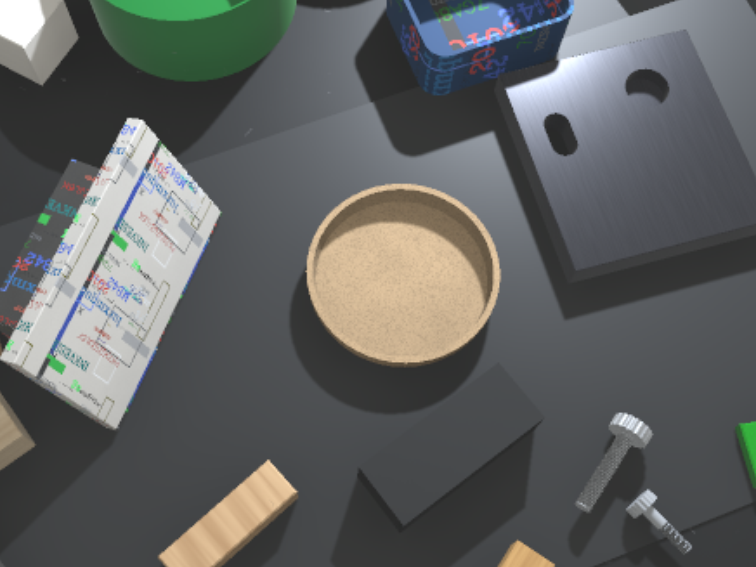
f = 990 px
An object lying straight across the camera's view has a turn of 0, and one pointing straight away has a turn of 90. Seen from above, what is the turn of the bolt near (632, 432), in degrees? 55°
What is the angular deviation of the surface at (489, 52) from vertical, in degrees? 1°
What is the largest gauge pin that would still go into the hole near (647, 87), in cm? 2.3 cm
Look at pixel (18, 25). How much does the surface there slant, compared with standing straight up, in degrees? 90°
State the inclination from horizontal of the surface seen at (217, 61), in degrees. 89°
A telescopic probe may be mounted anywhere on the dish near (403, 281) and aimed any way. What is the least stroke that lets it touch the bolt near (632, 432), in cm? 7.5 cm
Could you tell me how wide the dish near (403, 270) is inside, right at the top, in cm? 9.0 cm
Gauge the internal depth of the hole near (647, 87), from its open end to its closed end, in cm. 0.9 cm
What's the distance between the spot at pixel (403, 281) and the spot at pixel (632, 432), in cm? 13.2 cm
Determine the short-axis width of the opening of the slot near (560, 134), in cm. 1.4 cm
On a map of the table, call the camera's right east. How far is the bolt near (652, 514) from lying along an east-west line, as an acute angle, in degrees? 47°
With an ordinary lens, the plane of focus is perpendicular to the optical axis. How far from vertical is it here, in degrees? 68°
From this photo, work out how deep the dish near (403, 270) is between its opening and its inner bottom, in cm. 1.2 cm
